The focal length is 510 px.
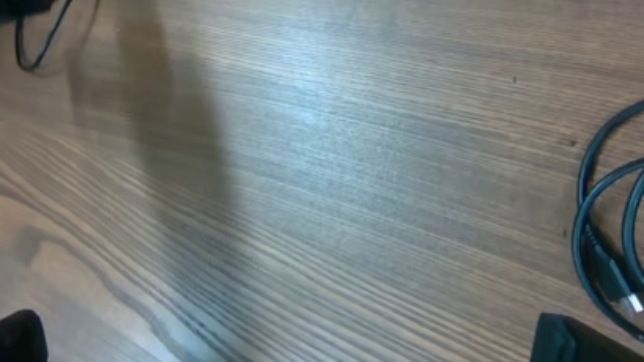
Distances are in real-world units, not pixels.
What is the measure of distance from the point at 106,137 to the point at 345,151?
28.1cm

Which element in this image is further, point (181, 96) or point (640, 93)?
point (181, 96)

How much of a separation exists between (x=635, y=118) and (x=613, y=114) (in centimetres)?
1.2

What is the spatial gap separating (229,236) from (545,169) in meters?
0.254

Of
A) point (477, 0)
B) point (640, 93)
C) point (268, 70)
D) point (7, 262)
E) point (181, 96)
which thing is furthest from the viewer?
point (7, 262)

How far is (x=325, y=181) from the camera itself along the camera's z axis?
1.338ft

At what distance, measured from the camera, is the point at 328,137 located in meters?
0.413

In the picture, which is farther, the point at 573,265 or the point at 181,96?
the point at 181,96

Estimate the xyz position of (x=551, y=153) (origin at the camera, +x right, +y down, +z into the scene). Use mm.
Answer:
(149, -18, 338)

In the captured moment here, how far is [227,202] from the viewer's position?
1.468ft

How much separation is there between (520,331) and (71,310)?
0.424 metres

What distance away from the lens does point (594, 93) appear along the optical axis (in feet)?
1.086

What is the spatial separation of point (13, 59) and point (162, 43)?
26.9 centimetres

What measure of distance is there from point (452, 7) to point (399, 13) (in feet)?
0.138

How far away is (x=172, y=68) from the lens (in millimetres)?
505

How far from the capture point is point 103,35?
563mm

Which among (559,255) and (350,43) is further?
(350,43)

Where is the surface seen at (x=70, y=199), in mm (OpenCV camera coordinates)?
(-275, 20, 543)

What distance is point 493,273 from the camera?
0.343m

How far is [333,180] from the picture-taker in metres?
0.405

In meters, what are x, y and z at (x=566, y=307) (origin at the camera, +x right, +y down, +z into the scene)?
(0.148, 0.077, 0.322)

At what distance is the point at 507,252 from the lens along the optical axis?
0.341m

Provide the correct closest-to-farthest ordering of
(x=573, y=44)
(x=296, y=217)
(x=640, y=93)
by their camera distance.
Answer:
1. (x=640, y=93)
2. (x=573, y=44)
3. (x=296, y=217)
